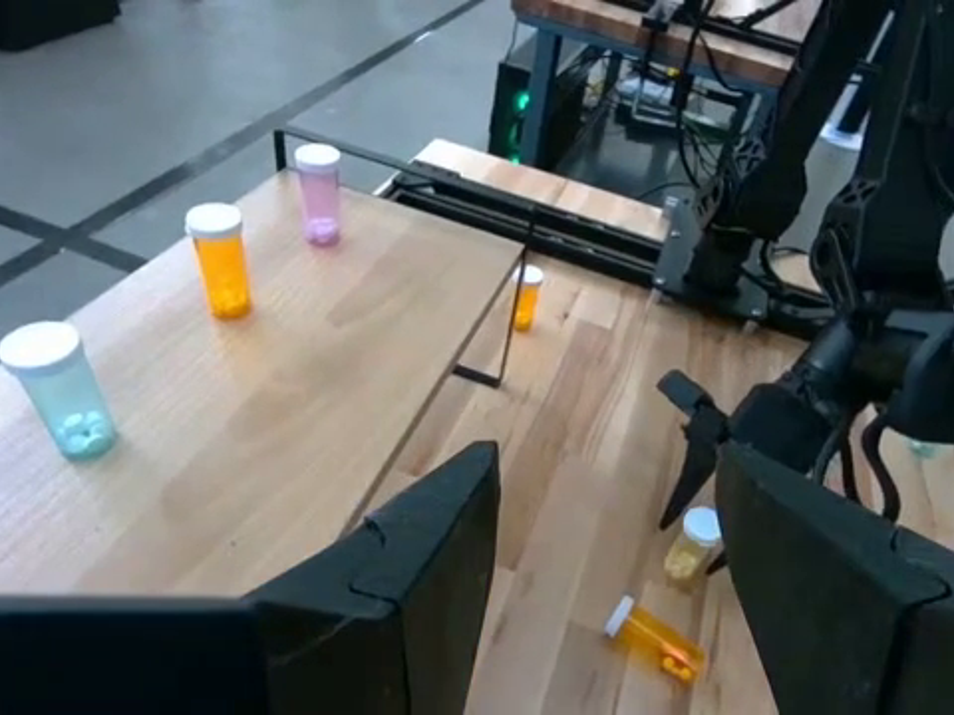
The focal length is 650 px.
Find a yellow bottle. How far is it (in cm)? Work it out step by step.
Pixel: (650, 638)
Opposite edges: (612, 612), (698, 673)
Apparent size = √((698 - 612)² + (673 - 612)²) = 105 px
Physical size ≈ 6.5 cm
Depth = focal length · physical size / apparent size = 650 · 6.5 / 105 = 40.2 cm
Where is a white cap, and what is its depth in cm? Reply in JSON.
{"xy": [213, 219], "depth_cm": 33.2}
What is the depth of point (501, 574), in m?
0.443
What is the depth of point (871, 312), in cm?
41.6
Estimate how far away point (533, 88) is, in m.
1.662
